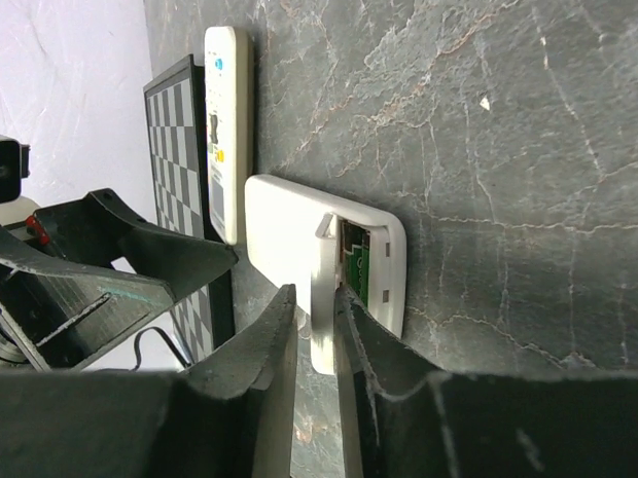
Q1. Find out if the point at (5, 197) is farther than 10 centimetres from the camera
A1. Yes

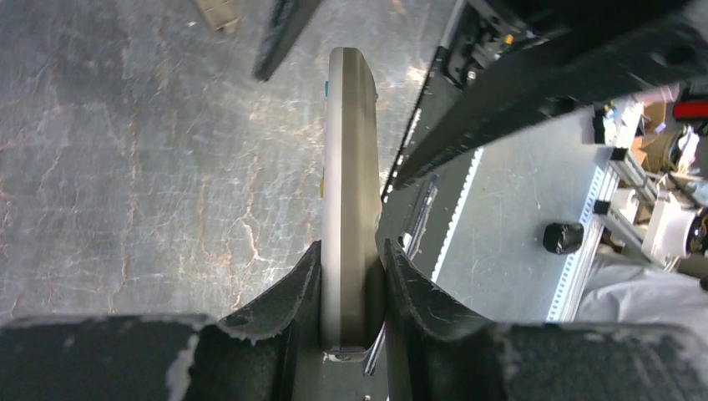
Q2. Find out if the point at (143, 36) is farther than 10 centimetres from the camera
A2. Yes

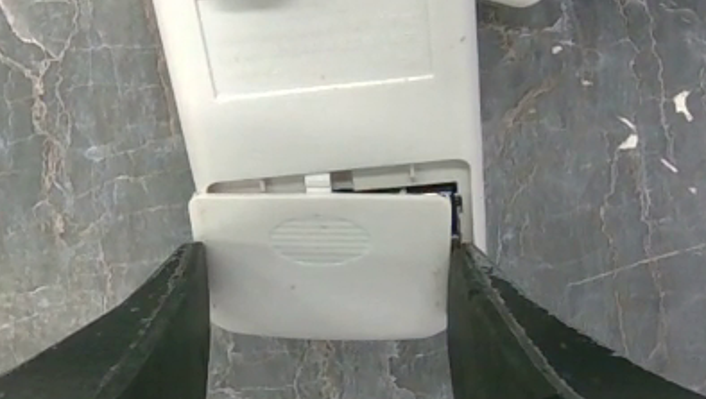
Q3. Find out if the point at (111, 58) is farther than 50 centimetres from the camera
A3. No

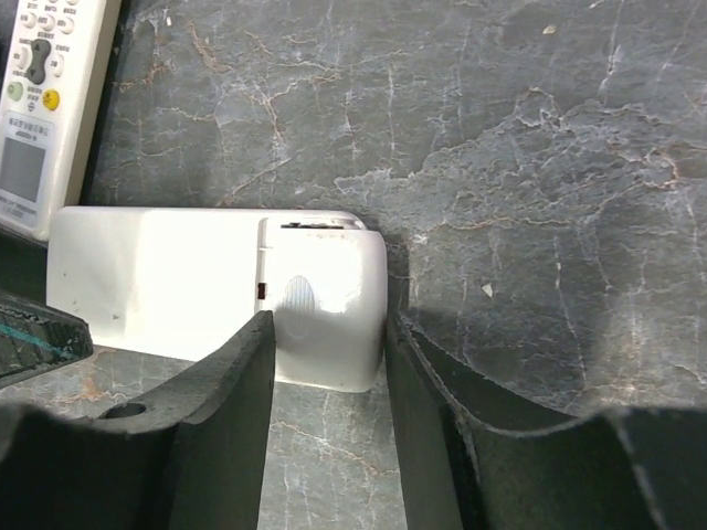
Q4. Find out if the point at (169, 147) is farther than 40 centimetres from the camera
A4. No

